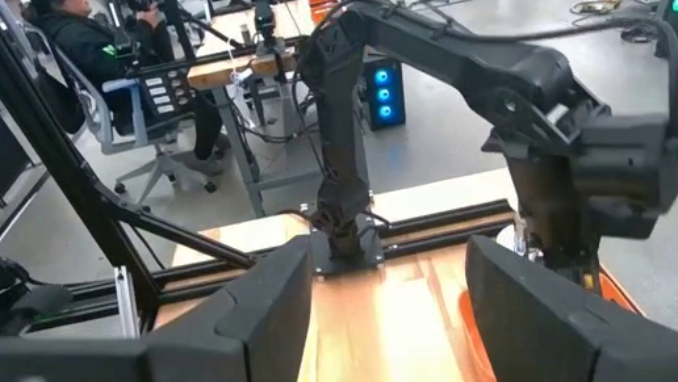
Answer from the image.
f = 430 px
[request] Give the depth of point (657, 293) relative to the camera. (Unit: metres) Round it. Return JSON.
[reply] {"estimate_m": 1.51}
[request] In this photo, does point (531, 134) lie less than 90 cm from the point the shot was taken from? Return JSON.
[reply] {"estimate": true}
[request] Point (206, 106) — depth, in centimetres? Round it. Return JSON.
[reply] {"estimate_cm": 231}
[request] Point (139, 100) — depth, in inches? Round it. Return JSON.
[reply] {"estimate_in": 74}
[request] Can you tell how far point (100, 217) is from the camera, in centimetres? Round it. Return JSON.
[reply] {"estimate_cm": 63}
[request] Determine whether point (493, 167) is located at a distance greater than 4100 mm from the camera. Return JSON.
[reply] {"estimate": false}
